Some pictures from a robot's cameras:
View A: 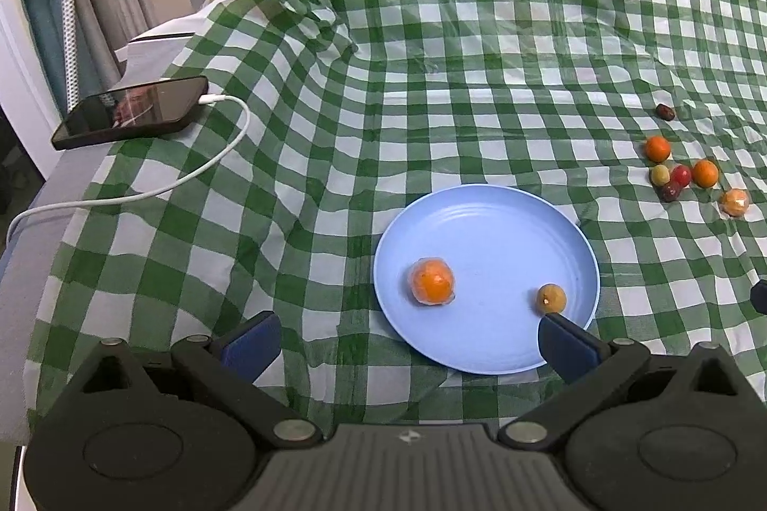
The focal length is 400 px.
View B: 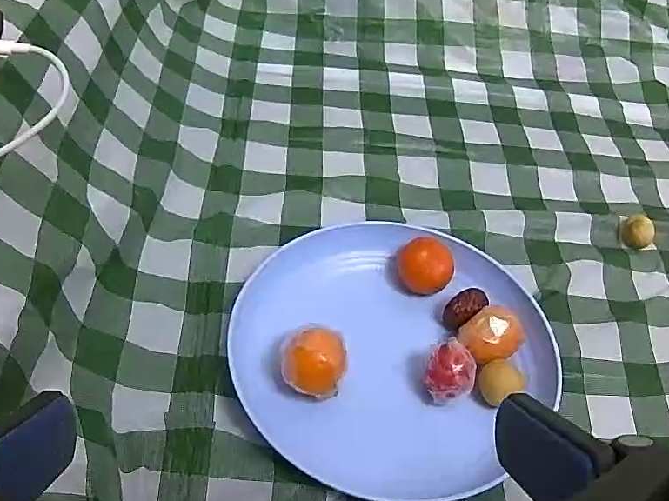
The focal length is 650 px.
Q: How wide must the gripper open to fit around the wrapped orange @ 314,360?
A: I'd put it at 0.036 metres.
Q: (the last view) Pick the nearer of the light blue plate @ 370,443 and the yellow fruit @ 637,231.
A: The light blue plate, it seems.
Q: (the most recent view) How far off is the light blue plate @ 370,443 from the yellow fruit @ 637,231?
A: approx 0.282 metres
